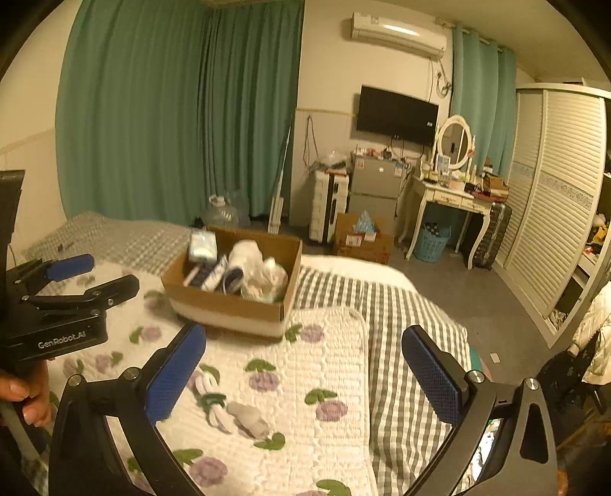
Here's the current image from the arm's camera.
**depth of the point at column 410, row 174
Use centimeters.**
193.2 centimetres

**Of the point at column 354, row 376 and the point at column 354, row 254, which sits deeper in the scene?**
The point at column 354, row 254

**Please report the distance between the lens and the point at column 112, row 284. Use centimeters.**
12.6 centimetres

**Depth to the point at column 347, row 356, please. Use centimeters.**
36.8 centimetres

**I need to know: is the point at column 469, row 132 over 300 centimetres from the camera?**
Nope

